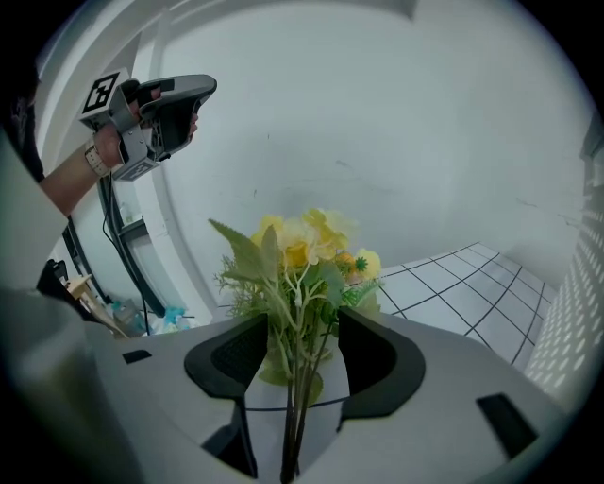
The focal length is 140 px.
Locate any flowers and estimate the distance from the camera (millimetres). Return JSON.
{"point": [302, 247], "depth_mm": 118}
